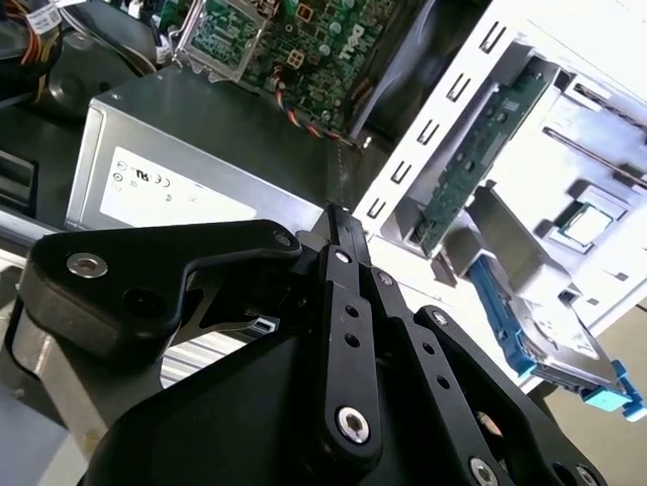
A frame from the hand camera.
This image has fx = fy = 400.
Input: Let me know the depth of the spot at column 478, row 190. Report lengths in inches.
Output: 14.7 inches
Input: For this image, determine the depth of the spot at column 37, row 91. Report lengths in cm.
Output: 30.5 centimeters
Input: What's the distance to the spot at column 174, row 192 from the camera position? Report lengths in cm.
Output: 21.5 centimeters
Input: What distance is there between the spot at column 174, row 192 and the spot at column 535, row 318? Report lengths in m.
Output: 0.293 meters
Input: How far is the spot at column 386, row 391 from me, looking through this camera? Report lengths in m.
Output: 0.083 meters
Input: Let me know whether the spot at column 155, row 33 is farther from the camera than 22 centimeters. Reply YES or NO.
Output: YES
